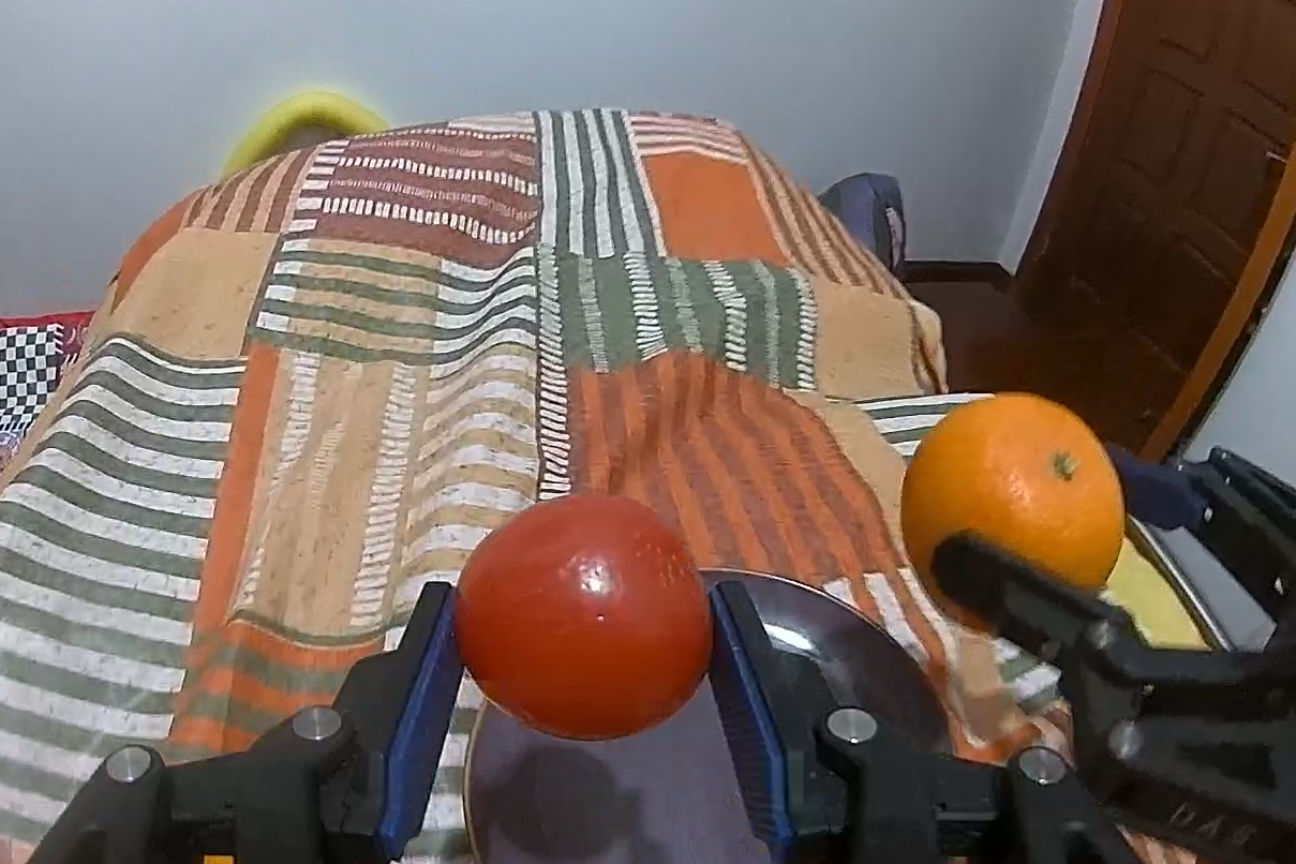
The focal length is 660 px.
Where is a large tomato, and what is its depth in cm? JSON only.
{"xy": [583, 622], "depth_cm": 9.3}
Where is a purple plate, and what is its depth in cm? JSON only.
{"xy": [625, 859], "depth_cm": 20.0}
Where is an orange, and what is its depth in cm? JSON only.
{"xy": [1012, 467], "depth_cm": 13.4}
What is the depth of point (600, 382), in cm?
40.0
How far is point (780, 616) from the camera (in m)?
0.273
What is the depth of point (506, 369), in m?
0.371
